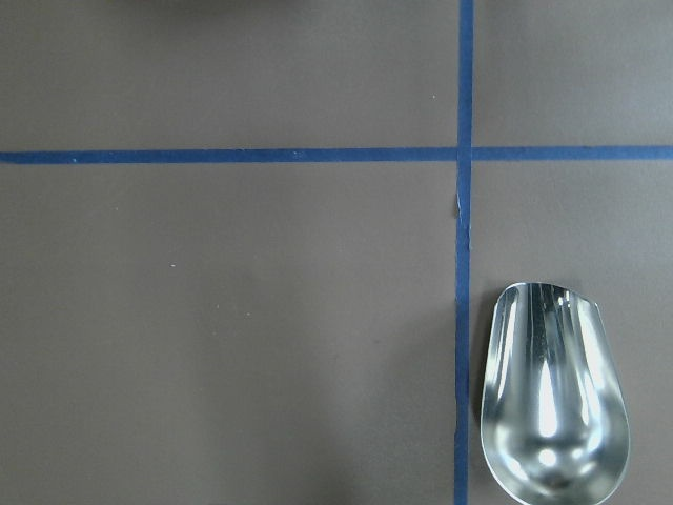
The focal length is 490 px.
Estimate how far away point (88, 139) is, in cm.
36.3
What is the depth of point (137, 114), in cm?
36.2
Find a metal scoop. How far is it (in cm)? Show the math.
Position in the image: (552, 395)
Edge pixels: (483, 394), (621, 394)
Size in pixels = 621 − 483 = 138 px
Real size ≈ 9.8 cm
Distance from the camera = focal length × real size / size in pixels = 490 × 9.8 / 138 = 34.8 cm
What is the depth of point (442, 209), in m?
0.36
